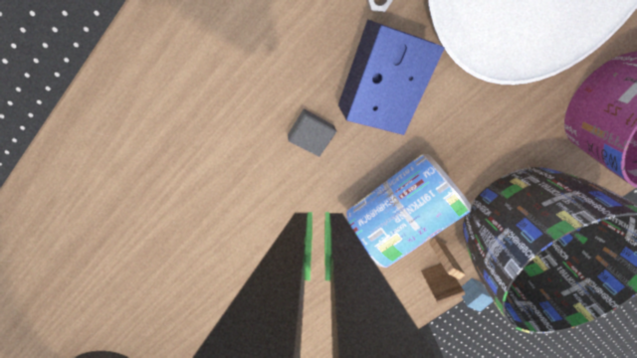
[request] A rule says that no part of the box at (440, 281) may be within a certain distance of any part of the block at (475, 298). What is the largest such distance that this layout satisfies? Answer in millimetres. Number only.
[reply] 58
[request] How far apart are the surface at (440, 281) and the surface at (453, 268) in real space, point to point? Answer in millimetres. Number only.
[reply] 59
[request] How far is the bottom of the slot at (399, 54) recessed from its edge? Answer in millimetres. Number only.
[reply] 3
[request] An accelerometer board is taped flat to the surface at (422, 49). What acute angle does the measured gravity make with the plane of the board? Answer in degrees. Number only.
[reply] 90
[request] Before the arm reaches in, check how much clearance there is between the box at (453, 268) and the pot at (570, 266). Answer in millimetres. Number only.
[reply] 13
